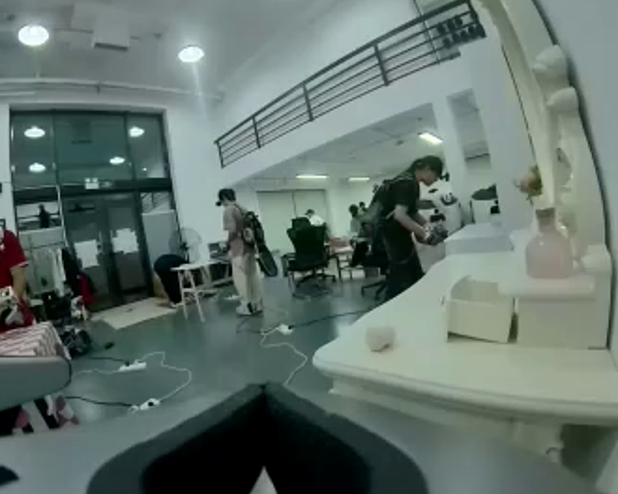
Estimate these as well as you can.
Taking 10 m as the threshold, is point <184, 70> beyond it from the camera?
no
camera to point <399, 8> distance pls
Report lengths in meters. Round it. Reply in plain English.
Around 3.5 m.
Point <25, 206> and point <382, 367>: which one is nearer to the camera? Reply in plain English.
Point <382, 367> sits closer.
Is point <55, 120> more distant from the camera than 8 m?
no
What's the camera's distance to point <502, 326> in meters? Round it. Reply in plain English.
0.4 m or so.
